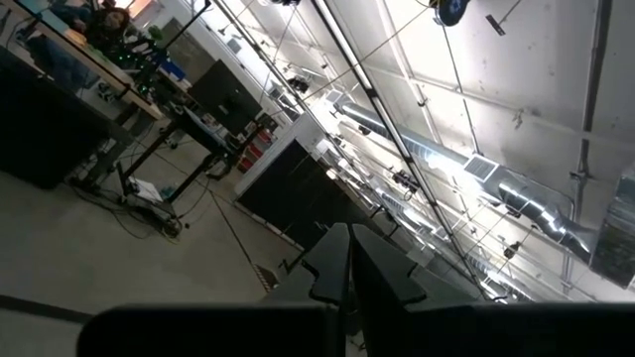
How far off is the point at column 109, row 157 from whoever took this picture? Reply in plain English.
Depth: 7.6 ft.
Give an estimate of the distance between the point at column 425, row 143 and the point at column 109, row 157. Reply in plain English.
It comes to 10.4 ft.
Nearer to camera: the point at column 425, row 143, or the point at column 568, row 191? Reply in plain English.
That's the point at column 568, row 191.
